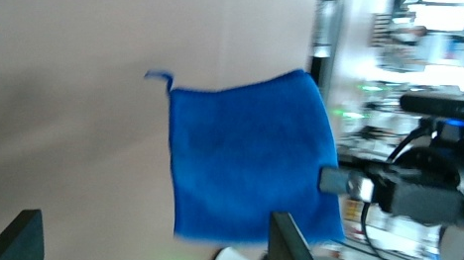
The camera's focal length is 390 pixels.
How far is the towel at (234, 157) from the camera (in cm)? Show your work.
Actual size: about 15.0 cm
Opposite edges: (171, 158), (337, 156)
Apparent size = sqrt((337 - 171)^2 + (158 - 156)^2) = 166 px
Depth = focal length * actual size / apparent size = 390 * 15.0 / 166 = 35.2 cm
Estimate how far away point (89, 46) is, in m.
0.487
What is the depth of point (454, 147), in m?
0.367
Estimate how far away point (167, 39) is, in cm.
63.1
